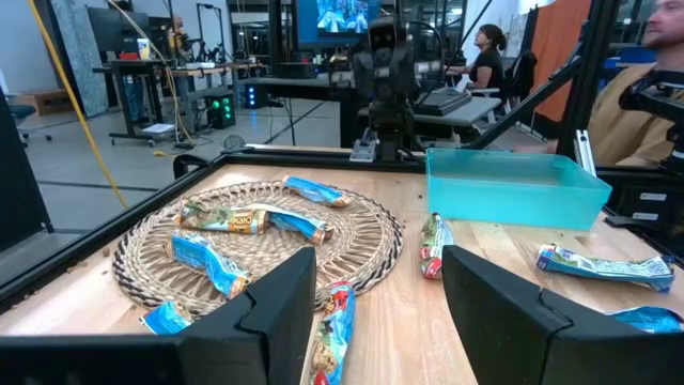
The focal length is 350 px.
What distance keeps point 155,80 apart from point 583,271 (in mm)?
4744

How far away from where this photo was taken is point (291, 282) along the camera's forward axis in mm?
79

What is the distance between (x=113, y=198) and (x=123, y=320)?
9.720 ft

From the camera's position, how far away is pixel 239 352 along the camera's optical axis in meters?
0.050

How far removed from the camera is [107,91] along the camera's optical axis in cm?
546.3

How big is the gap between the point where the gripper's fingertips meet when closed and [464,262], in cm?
2.8

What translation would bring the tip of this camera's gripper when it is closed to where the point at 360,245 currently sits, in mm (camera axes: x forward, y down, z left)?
(344, 46, -10)

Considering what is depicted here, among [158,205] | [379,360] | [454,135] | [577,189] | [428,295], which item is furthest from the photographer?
[454,135]

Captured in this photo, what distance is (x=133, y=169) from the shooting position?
3.423m

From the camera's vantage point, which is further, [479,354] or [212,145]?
[212,145]

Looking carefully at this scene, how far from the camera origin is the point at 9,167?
1.981 meters

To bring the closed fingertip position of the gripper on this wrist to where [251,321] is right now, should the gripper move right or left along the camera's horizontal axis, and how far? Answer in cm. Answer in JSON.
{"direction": "left", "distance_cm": 2.7}

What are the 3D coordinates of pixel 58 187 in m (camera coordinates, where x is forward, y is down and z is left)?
(2.944, -0.071, 2.468)

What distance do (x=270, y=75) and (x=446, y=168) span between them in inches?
35.74

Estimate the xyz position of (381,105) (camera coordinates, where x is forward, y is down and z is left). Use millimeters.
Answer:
(688, -180, -72)

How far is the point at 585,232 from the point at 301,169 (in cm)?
52.8

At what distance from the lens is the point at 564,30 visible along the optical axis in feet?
11.418

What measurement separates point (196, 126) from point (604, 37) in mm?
4805

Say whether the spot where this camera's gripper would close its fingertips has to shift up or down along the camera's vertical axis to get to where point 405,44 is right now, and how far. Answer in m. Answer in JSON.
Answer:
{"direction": "up", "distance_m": 0.267}

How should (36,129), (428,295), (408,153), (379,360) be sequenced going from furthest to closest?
1. (36,129)
2. (408,153)
3. (428,295)
4. (379,360)

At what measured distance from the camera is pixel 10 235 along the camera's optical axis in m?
2.017

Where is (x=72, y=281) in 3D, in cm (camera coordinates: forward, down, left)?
(38.4, 9.6, 30.7)

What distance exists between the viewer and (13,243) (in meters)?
2.041

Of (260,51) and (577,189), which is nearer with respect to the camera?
(577,189)

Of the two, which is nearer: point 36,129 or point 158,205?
point 158,205

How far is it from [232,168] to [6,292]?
452mm

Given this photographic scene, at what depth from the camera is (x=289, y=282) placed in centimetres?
7.9
